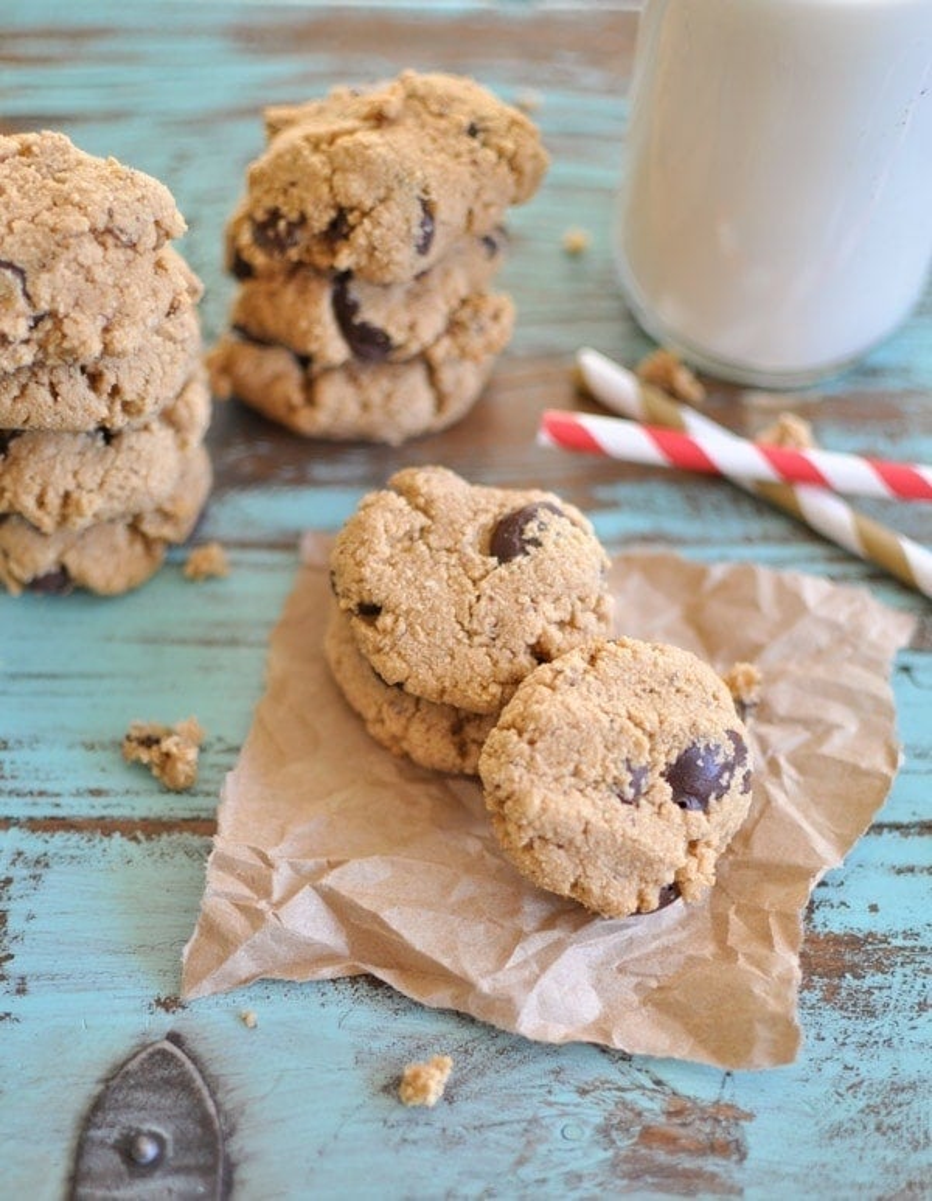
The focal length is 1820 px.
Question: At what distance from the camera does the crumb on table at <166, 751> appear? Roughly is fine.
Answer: 37 centimeters.

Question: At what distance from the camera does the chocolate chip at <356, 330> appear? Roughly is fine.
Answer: 39 centimeters.

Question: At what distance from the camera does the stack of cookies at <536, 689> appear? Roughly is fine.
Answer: 34 centimeters.

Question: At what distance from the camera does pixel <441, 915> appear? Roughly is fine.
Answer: 34 centimeters.

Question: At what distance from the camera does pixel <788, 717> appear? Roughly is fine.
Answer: 37 centimeters.

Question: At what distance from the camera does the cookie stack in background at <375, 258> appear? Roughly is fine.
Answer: 37 centimeters.

